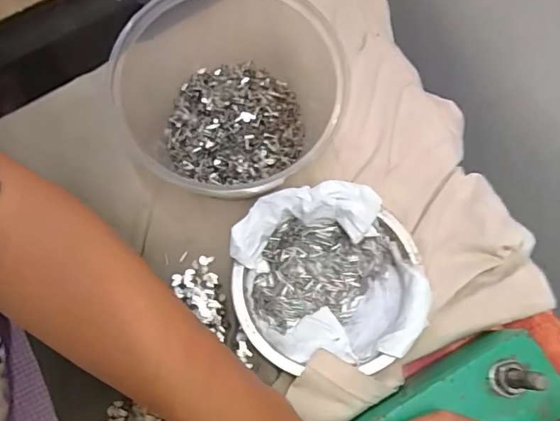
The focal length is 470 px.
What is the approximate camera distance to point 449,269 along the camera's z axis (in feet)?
1.073

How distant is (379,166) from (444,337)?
129mm

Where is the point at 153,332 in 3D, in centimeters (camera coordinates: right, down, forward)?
(-6.1, 5.9, 22.4)

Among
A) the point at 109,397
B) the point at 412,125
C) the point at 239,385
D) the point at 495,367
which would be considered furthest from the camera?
the point at 412,125

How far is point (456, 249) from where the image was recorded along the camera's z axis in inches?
13.10

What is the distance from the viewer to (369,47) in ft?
1.288

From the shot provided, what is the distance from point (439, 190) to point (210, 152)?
0.553 feet

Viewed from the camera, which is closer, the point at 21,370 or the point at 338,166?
the point at 21,370

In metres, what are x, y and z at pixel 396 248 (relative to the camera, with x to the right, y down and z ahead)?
(0.079, 0.026, 0.321)

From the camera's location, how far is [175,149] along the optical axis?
1.161 ft

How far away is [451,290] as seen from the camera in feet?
1.048

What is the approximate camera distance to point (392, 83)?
1.279ft

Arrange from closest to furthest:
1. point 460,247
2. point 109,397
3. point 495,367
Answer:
point 495,367 < point 109,397 < point 460,247

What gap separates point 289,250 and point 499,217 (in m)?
0.148

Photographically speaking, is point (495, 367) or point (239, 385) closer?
point (239, 385)

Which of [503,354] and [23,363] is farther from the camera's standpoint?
[23,363]

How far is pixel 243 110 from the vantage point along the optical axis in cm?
34.5

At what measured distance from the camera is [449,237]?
1.104 feet

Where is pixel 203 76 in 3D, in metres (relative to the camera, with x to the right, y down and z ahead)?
(-0.057, -0.098, 0.357)

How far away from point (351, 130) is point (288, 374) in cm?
18.9

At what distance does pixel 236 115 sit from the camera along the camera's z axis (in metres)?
0.343

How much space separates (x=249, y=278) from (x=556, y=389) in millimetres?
193

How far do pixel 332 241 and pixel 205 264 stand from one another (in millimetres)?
91
